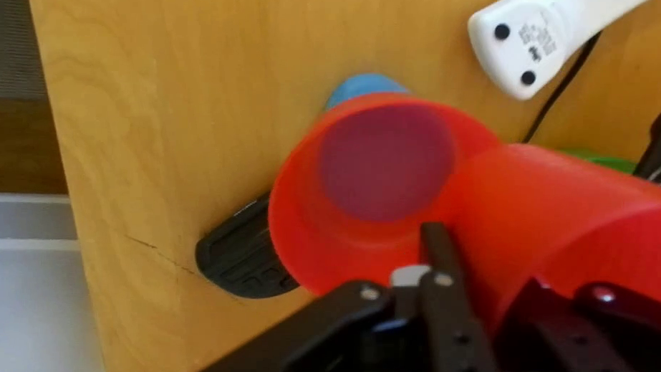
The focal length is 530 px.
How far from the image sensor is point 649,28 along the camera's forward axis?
0.359m

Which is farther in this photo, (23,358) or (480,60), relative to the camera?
(23,358)

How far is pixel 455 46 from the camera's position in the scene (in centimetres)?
35.3

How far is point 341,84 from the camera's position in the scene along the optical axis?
1.159ft

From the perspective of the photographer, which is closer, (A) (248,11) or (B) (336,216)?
(B) (336,216)

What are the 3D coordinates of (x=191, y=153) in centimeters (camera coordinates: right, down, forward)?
(-9.7, -2.2, 37.3)

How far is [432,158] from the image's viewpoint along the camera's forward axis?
0.899ft

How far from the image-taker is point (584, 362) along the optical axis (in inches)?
3.46

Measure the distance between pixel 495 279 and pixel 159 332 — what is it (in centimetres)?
38.2

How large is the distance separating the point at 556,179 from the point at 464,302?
0.050 meters

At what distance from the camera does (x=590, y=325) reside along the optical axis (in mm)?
99

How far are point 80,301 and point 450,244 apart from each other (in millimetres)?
957

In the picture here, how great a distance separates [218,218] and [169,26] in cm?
14.0

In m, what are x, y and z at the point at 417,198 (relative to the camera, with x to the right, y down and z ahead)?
(0.048, 0.007, 0.291)

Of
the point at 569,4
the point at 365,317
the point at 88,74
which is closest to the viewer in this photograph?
the point at 365,317

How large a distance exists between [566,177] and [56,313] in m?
0.975

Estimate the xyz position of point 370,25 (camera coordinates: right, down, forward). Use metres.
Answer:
(0.026, -0.104, 0.342)

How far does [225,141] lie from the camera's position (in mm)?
371

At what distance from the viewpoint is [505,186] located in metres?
0.151

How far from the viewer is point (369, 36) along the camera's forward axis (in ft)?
1.134

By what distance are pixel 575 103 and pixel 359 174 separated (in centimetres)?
19.7

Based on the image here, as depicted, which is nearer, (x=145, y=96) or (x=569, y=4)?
(x=569, y=4)

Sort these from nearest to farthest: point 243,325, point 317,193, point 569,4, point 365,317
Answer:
point 365,317 → point 317,193 → point 569,4 → point 243,325
